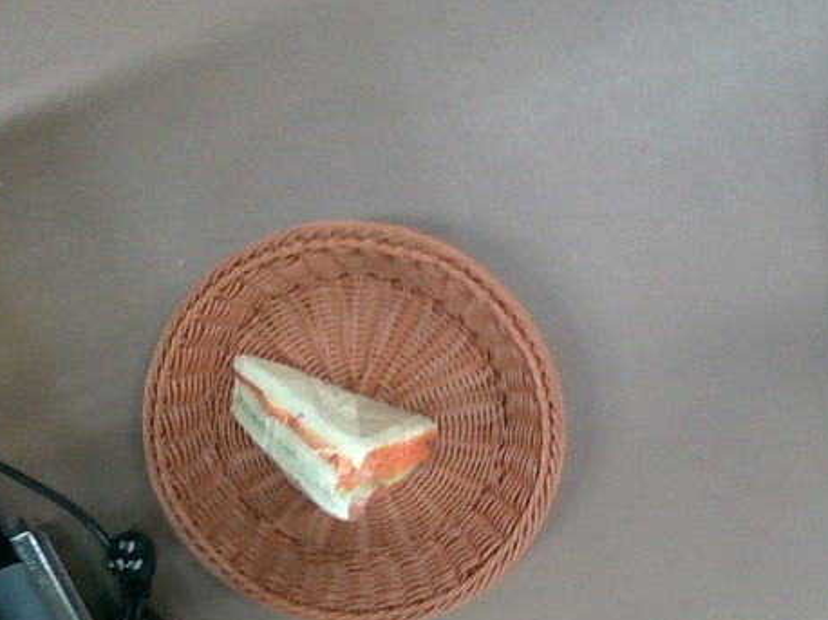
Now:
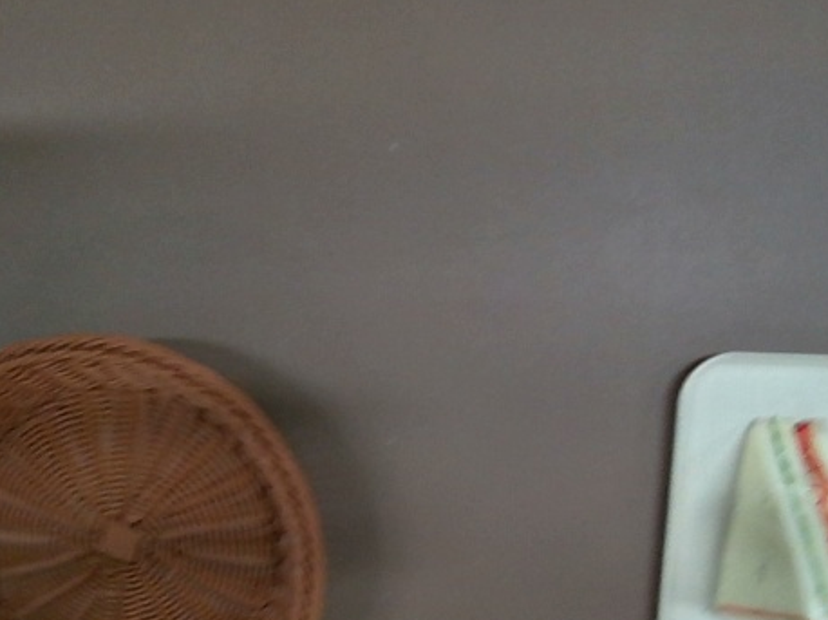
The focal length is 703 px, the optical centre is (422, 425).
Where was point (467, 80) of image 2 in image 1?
out of view
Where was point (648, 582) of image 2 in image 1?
out of view
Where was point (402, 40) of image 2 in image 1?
out of view
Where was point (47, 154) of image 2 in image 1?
[176, 81]
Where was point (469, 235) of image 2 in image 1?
[600, 29]
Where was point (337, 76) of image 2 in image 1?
out of view
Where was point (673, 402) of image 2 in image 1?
out of view
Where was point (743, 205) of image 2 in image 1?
out of view
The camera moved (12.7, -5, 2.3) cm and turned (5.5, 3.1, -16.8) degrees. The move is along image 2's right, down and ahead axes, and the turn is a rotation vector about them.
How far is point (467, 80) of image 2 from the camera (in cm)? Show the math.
In image 1: out of view, so can't triangulate
Depth ≈ 46.2 cm
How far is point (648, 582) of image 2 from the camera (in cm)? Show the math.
In image 1: out of view, so can't triangulate
Depth ≈ 50.1 cm
